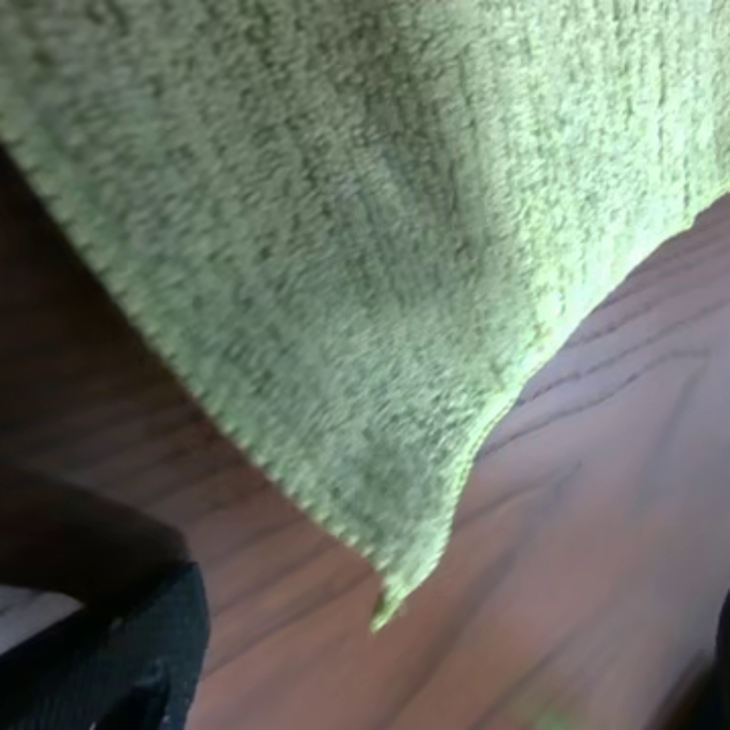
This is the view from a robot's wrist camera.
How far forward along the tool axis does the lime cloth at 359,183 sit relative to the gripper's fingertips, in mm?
31 millimeters
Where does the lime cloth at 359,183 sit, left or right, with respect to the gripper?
left
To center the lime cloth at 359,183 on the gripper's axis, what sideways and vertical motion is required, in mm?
14 millimeters left / 53 millimeters up
